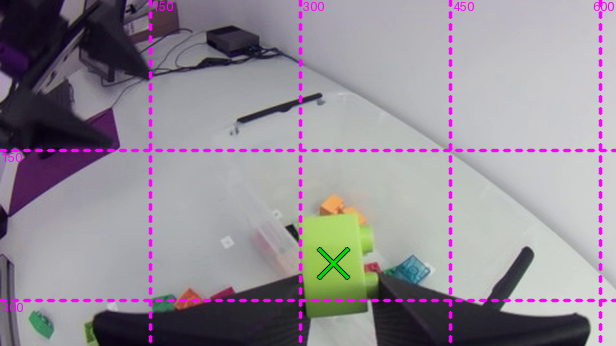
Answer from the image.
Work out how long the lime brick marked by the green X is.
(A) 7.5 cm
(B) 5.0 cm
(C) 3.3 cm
(C) 3.3 cm
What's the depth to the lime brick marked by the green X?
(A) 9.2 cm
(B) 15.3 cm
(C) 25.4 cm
(A) 9.2 cm
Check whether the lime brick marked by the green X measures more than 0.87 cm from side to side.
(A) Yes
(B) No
(A) Yes
